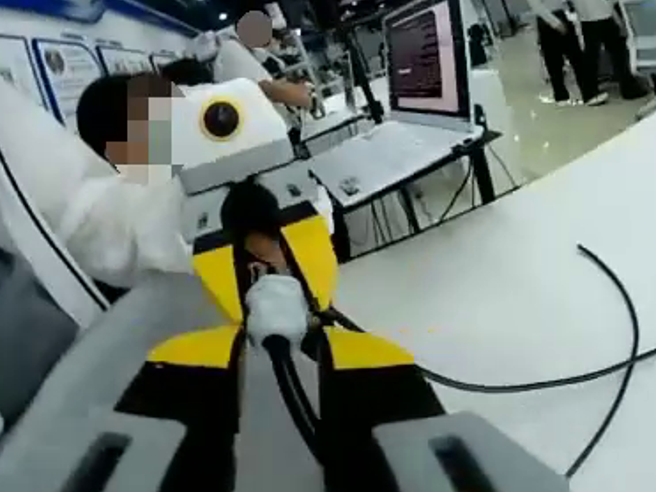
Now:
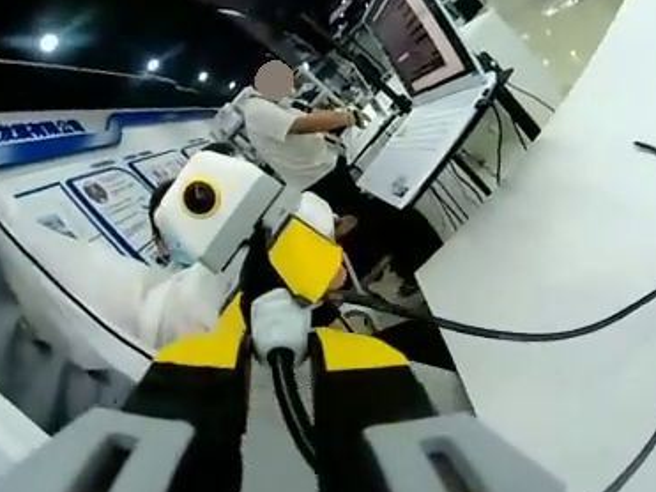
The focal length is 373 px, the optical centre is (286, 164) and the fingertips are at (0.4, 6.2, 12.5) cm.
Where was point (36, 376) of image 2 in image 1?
out of view
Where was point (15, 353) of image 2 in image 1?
out of view
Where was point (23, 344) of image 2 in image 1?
out of view
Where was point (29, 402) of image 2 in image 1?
out of view
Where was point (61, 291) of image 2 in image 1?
out of view
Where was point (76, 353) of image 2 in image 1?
out of view
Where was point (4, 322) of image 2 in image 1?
out of view
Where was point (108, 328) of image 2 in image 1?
[33, 205]
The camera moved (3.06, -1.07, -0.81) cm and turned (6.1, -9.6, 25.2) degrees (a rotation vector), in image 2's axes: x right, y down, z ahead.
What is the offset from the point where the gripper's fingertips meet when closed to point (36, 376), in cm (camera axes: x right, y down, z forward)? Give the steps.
Match in image 1: out of view, so can't triangulate
Depth by eye ≈ 18.5 cm
Right of the camera ≈ -17.5 cm
Down from the camera ≈ 14.7 cm
Offset = (right, down, depth) - fingertips = (-17.5, 14.7, 18.5) - (0.4, 6.2, 12.5) = (-17.9, 8.5, 6.0) cm
Between the fingers? no
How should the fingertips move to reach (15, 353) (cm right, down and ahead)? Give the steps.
Match in image 1: out of view, so can't triangulate
Depth by eye ≈ 18.8 cm
Right of the camera ≈ -19.4 cm
Down from the camera ≈ 13.4 cm
Offset = (right, down, depth) - fingertips = (-19.4, 13.4, 18.8) - (0.4, 6.2, 12.5) = (-19.8, 7.2, 6.3) cm
Between the fingers? no
